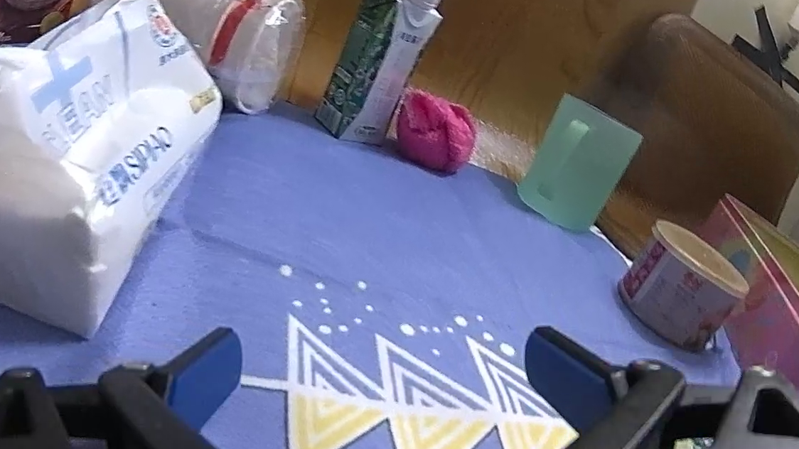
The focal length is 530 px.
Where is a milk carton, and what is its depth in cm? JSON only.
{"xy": [378, 62], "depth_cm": 37.7}
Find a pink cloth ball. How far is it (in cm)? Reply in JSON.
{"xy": [438, 133], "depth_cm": 40.1}
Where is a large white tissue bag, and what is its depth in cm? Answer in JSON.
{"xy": [58, 165], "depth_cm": 12.1}
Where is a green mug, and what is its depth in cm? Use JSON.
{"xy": [581, 165], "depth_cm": 41.7}
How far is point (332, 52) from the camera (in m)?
0.47
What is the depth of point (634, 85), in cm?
50.2
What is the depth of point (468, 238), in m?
0.32
